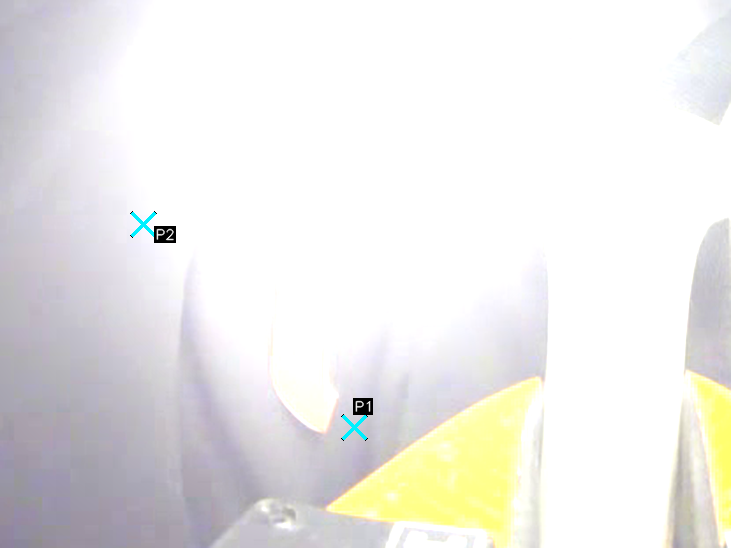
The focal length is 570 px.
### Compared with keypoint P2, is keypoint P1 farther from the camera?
no

